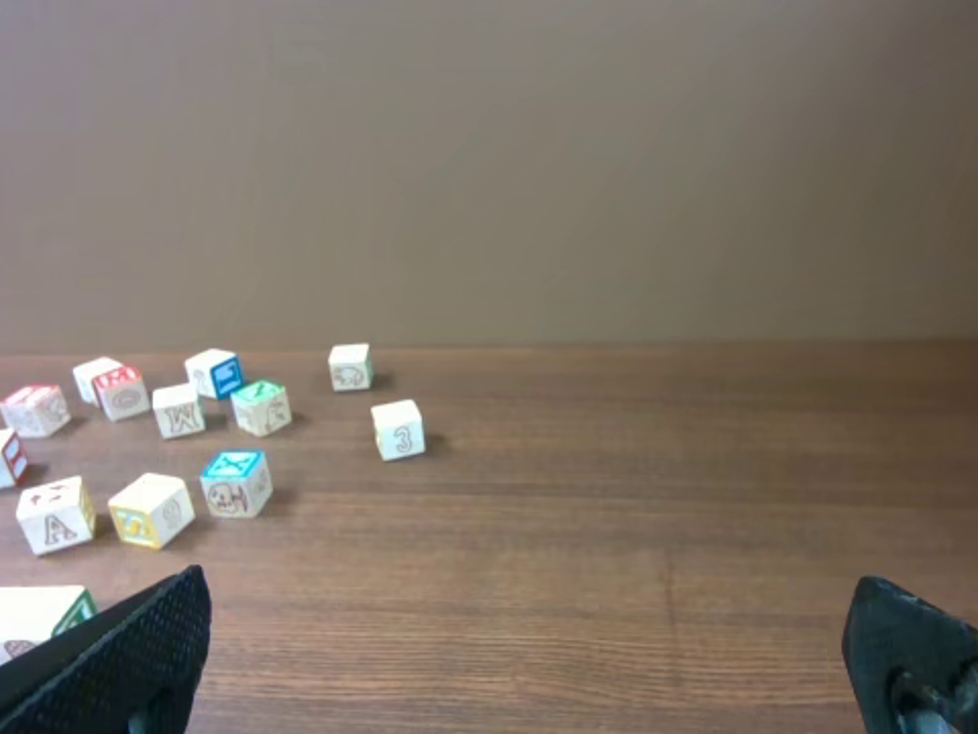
1. What's the straight-line gap from fingertip to the drawing @ (56,531)?
Close to 15.6 inches.
